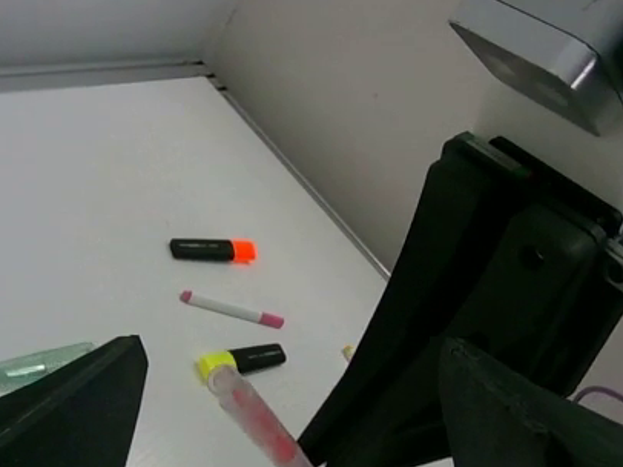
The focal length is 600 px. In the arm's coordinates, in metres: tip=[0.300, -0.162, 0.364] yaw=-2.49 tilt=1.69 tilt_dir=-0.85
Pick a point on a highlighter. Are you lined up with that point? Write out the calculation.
Highlighter: pixel (253, 421)
Where the gripper would land if lowered straight down: (247, 393)
Error right in the image ≈ 0.007 m
Error up in the image ≈ 0.000 m
Image right, in the arm's axes = (cos(yaw), sin(yaw)) = (cos(-2.49), sin(-2.49)) = (-0.795, -0.606)
Image up, in the arm's axes = (-sin(yaw), cos(yaw)) = (0.606, -0.795)
Move = error right * image right + error up * image up = 0.007 * (-0.795, -0.606) + 0.000 * (0.606, -0.795) = (-0.006, -0.004) m
Target = tip + move = (0.300, -0.162) + (-0.006, -0.004) = (0.294, -0.166) m
Distance to move = sqrt((-0.006)^2 + (-0.004)^2) = 0.007 m
Lined up (within 0.02 m)? 0.007 < 0.02, so yes
